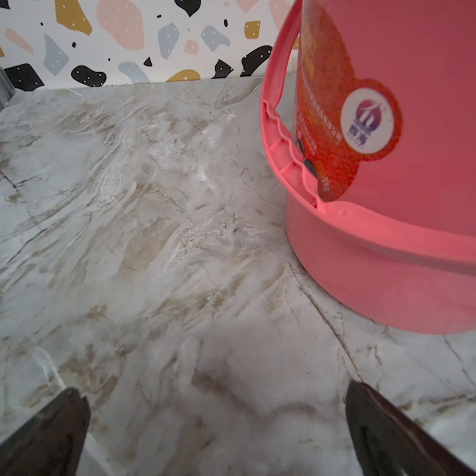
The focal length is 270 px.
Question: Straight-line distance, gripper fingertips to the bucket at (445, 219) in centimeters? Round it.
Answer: approximately 10 centimeters

